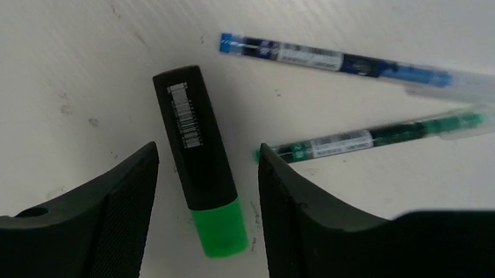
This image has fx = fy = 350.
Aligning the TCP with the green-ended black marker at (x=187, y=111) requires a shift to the left.
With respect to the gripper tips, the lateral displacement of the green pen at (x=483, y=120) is 14.2 centimeters right.
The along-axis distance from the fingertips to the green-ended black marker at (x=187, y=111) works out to 2.4 centimeters.
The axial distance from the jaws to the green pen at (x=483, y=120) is 2.8 centimeters.
